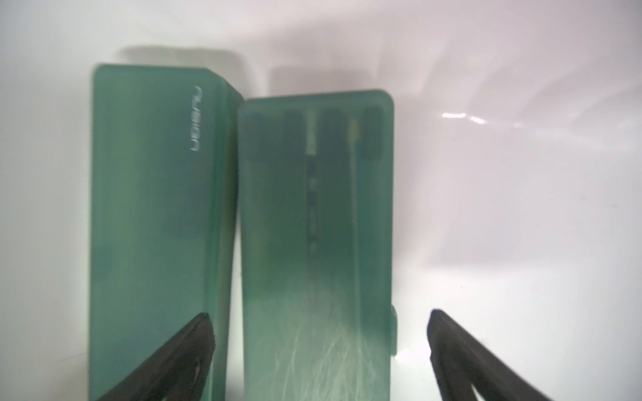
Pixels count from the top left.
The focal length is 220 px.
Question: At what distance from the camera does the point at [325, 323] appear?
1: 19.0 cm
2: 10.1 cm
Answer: 2

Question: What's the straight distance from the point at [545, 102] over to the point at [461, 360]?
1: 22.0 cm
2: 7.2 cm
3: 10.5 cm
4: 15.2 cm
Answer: 3

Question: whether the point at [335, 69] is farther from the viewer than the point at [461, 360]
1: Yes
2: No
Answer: 1

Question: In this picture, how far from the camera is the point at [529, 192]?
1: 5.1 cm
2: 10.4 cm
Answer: 2

